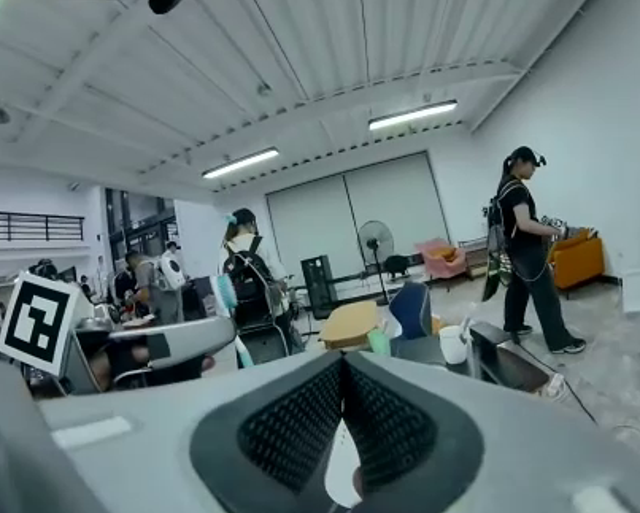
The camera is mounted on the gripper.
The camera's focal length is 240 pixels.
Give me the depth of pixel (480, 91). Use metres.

Pixel (480, 91) sits about 2.629 metres away.

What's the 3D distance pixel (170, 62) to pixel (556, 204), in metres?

Looks like 4.571 metres.

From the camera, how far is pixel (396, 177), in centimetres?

Maybe 409.5 centimetres.

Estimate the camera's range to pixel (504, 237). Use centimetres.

Somewhere near 142.5 centimetres.

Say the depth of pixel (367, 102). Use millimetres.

2401 millimetres or so.

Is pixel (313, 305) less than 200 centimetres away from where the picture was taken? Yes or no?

no

